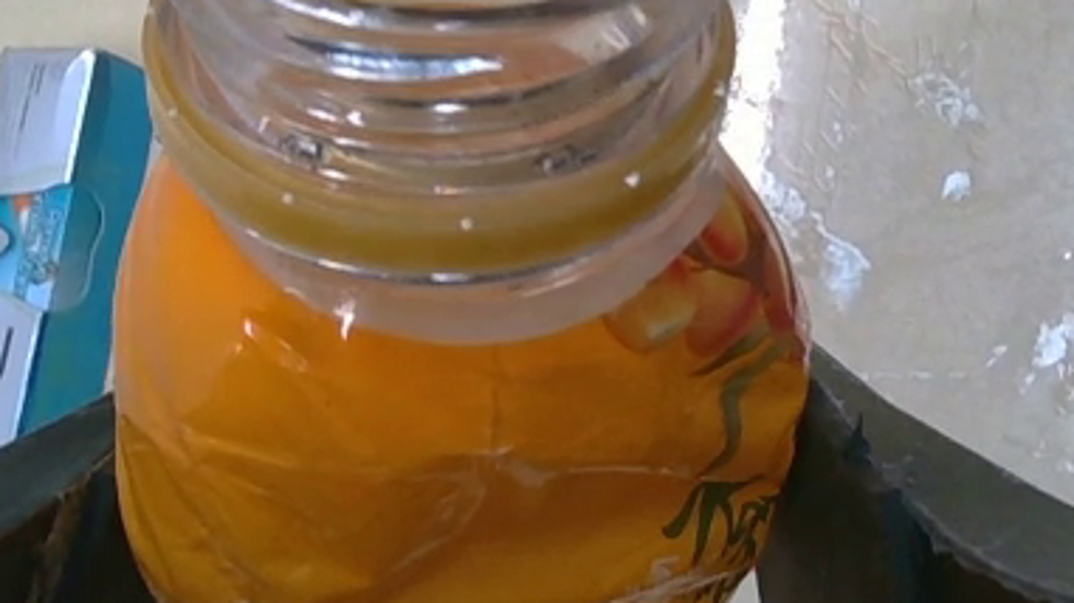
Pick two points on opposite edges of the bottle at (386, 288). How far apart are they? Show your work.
Physical span: about 5.5 cm
Edge pixels: (119, 288), (793, 288)
Span in pixels = 793 - 119 = 674 px
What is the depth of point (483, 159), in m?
0.067
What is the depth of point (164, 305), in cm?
8.0
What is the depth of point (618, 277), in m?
0.078
